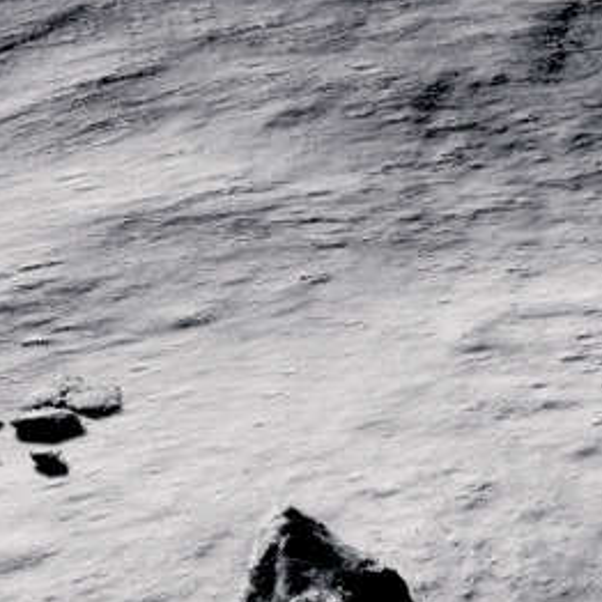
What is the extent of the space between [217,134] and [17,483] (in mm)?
29301

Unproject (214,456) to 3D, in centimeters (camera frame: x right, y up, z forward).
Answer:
(-160, -303, 1412)

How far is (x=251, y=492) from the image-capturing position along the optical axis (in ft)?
41.7

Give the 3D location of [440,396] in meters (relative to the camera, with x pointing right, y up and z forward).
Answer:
(3.11, -2.15, 15.89)

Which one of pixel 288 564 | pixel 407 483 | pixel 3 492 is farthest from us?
pixel 3 492

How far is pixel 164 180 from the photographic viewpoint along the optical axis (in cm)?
3427

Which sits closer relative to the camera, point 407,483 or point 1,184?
point 407,483

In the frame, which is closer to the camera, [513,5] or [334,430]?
[334,430]

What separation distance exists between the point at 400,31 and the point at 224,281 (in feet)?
116

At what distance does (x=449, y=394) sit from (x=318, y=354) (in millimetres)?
3896

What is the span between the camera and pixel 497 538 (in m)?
10.9

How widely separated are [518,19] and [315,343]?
40880 mm

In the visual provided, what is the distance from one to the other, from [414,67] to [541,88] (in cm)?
836

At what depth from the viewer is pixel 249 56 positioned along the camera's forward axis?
174ft

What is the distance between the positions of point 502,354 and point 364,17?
44.6 m

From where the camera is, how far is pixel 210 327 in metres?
20.8

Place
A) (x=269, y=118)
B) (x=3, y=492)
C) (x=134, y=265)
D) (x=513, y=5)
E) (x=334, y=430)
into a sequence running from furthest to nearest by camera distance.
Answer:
(x=513, y=5) → (x=269, y=118) → (x=134, y=265) → (x=334, y=430) → (x=3, y=492)

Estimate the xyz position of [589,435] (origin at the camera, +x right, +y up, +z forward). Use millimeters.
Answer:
(5771, -2690, 13907)

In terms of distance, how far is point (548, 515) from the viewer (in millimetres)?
11433

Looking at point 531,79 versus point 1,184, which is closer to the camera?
point 1,184

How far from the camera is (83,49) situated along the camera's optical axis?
204ft

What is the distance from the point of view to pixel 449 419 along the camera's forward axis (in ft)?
48.8

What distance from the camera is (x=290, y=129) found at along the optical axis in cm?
3951
